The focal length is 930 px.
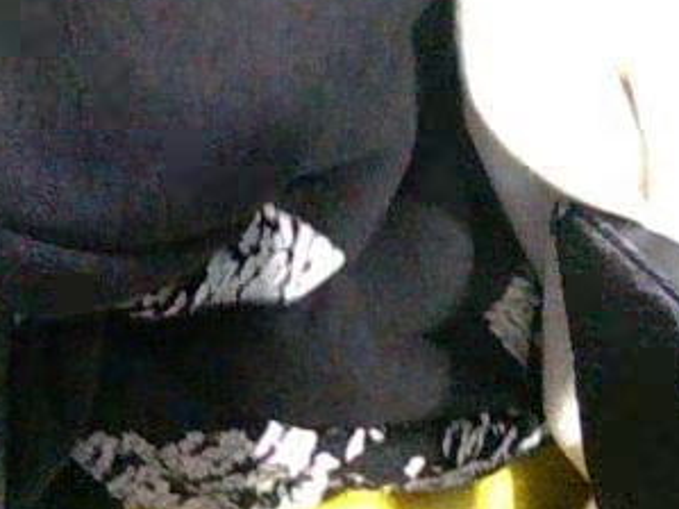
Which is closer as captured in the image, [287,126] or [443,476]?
[287,126]

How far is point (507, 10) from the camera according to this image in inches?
4.05

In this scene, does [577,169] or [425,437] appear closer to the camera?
[577,169]

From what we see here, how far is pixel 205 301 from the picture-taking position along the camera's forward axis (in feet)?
0.371

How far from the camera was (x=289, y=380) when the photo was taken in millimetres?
129

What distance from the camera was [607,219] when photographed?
0.103 meters

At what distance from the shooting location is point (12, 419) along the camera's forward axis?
104 millimetres

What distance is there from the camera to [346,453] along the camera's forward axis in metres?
0.135

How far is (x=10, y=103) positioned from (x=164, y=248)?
0.021 metres

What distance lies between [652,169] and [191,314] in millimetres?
57

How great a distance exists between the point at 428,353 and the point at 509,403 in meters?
0.013

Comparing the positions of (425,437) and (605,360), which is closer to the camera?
(605,360)

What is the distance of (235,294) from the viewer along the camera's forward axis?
11.3 centimetres

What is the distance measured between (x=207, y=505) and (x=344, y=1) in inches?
3.31

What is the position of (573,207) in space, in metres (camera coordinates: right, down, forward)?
(0.025, -0.005, 0.106)

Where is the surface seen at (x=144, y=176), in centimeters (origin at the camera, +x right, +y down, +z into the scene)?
(-1.9, -0.7, 8.5)

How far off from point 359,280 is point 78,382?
3.9cm

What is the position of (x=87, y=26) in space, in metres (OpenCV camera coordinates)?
(-0.023, -0.021, 0.083)

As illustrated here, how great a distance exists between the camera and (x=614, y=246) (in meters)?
0.097

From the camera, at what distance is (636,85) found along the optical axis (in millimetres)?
108

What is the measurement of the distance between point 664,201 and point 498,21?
28 millimetres
